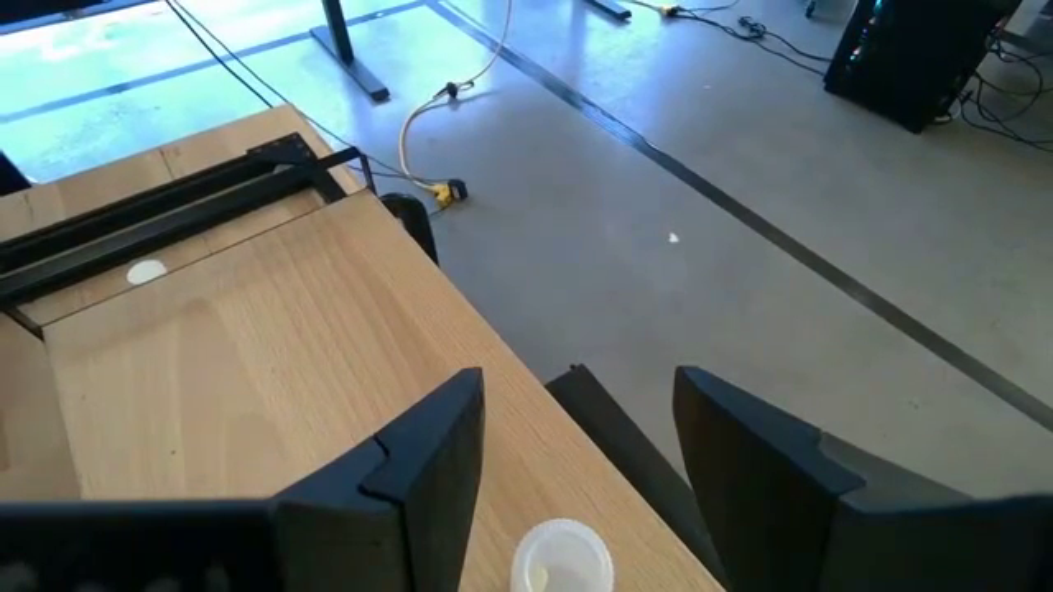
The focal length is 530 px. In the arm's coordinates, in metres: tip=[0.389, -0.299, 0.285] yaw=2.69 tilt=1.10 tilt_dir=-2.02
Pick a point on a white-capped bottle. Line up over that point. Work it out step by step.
White-capped bottle: pixel (560, 556)
Going straight down, the gripper lands at: (567, 529)
Offset right in the picture ≈ -0.002 m
Offset up in the picture ≈ -0.008 m
Picture right, in the arm's axes = (cos(yaw), sin(yaw)) = (cos(2.69), sin(2.69)) = (-0.900, 0.436)
Picture up, in the arm's axes = (-sin(yaw), cos(yaw)) = (-0.436, -0.900)
Move = offset right × picture right + offset up × picture up = -0.002 × (-0.900, 0.436) + (-0.008) × (-0.436, -0.900) = (0.005, 0.006) m
Target = tip + move = (0.389, -0.299) + (0.005, 0.006) = (0.394, -0.293) m
Length of the move = √(0.005² + 0.006²) = 0.008 m
Lined up before moving (within 0.02 m)? 0.008 < 0.02, so yes
